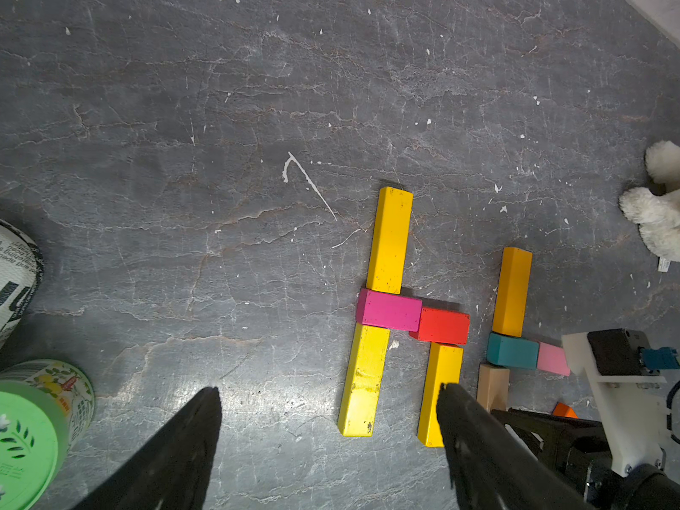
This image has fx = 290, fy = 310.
What's the camera depth reading for the point at (343, 406)? No need to be exact.
Answer: That's 26 cm.
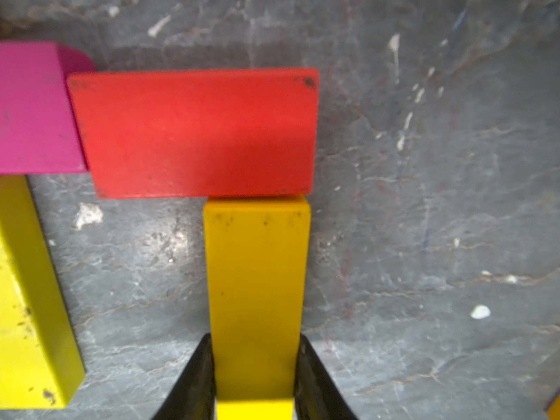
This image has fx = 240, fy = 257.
What's the camera depth reading for the point at (109, 264)? No need to be exact.
Answer: That's 8 cm.
